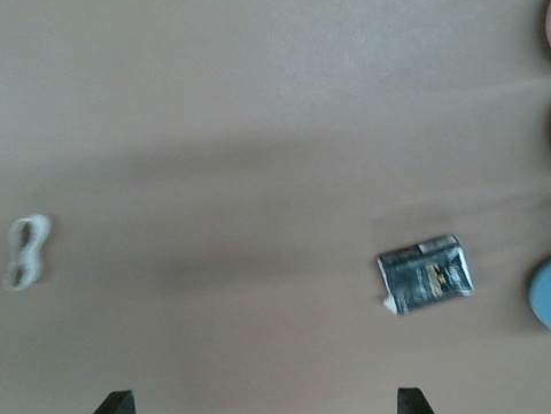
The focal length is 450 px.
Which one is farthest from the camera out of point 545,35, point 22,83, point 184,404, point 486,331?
point 184,404

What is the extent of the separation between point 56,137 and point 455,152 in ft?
1.148

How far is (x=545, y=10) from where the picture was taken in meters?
0.353

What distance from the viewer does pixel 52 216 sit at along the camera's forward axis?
42.1cm

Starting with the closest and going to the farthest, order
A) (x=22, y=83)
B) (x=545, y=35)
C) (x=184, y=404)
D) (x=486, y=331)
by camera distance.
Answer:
(x=545, y=35) < (x=22, y=83) < (x=486, y=331) < (x=184, y=404)

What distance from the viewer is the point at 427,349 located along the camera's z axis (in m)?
0.434

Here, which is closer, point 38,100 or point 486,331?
point 38,100

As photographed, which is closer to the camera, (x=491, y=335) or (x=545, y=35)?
(x=545, y=35)

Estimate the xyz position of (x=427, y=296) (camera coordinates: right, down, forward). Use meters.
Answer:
(0.139, 0.081, 0.395)

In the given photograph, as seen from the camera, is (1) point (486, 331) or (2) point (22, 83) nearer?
(2) point (22, 83)

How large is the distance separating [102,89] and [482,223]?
0.356 meters

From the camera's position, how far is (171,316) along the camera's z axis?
44.1 centimetres

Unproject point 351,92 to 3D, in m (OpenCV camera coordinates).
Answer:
(0.065, -0.096, 0.377)

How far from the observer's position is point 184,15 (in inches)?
14.59

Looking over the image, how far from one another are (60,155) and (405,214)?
0.315 m

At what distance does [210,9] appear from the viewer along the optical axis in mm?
368

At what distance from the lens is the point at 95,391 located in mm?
468

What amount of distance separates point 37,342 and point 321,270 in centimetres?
30.1

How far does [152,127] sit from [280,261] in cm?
16.6

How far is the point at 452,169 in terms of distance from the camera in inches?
15.30

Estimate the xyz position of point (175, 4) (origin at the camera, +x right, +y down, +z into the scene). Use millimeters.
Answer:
(-80, -162, 369)

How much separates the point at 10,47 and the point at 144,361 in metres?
0.311

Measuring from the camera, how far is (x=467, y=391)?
1.456ft
